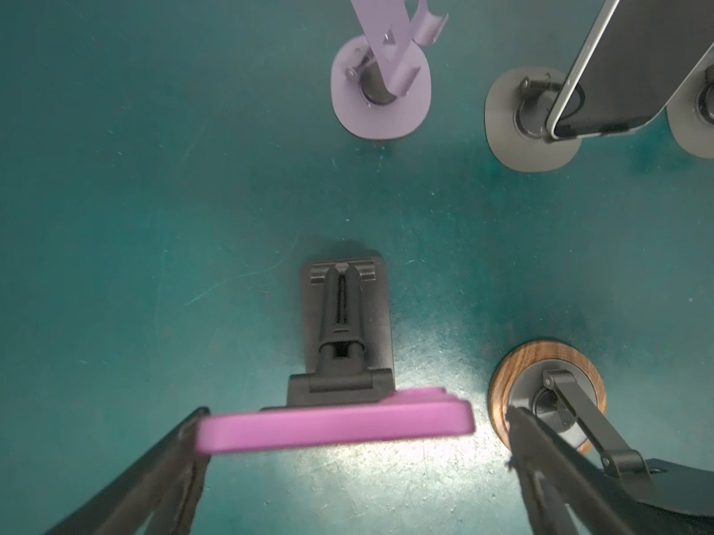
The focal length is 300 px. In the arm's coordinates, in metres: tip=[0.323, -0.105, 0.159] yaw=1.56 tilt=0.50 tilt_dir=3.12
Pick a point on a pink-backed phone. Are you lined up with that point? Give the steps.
Pink-backed phone: at (422, 413)
Going straight down, the gripper lands at: (355, 381)
Gap right in the image: about 0.016 m
Gap up in the image: about 0.014 m, ignoring height (the point only appears below the landing spot because of the viewpoint)
Image right, in the arm's axes = (cos(yaw), sin(yaw)) = (cos(1.56), sin(1.56)) = (0.011, 1.000)
Image up, in the arm's axes = (-sin(yaw), cos(yaw)) = (-1.000, 0.011)
Move = gap right * image right + gap up * image up = 0.016 * (0.011, 1.000) + 0.014 * (-1.000, 0.011) = (-0.014, 0.016) m
Target = tip + move = (0.323, -0.105) + (-0.014, 0.016) = (0.309, -0.089) m
Distance to move = sqrt((-0.014)^2 + 0.016^2) = 0.021 m
Lined up (within 0.02 m)? 0.021 >= 0.02, so no
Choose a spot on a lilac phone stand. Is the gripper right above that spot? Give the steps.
Lilac phone stand: at (368, 93)
Going straight down, the gripper lands at: (355, 381)
Gap right in the image: about 0.012 m
Gap up in the image: about 0.180 m
Image right, in the arm's axes = (cos(yaw), sin(yaw)) = (cos(1.56), sin(1.56)) = (0.011, 1.000)
Image up, in the arm's axes = (-sin(yaw), cos(yaw)) = (-1.000, 0.011)
Move = gap right * image right + gap up * image up = 0.012 * (0.011, 1.000) + 0.180 * (-1.000, 0.011) = (-0.180, 0.014) m
Target = tip + move = (0.323, -0.105) + (-0.180, 0.014) = (0.143, -0.091) m
Distance to move = sqrt((-0.180)^2 + 0.014^2) = 0.181 m
Lined up (within 0.02 m)? 0.181 >= 0.02, so no
